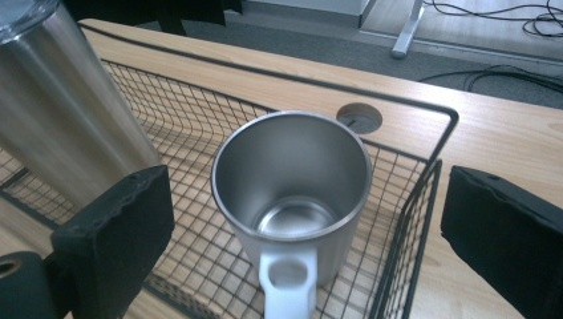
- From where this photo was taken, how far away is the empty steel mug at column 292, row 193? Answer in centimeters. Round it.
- About 24 cm.
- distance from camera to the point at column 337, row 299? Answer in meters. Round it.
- I'd say 0.21 m.
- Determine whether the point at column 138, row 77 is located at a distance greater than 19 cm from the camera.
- yep
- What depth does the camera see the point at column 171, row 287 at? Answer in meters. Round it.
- Depth: 0.22 m.
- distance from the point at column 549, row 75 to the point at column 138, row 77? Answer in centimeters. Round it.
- That's roughly 167 cm.
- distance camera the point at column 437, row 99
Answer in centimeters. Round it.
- Its depth is about 33 cm.
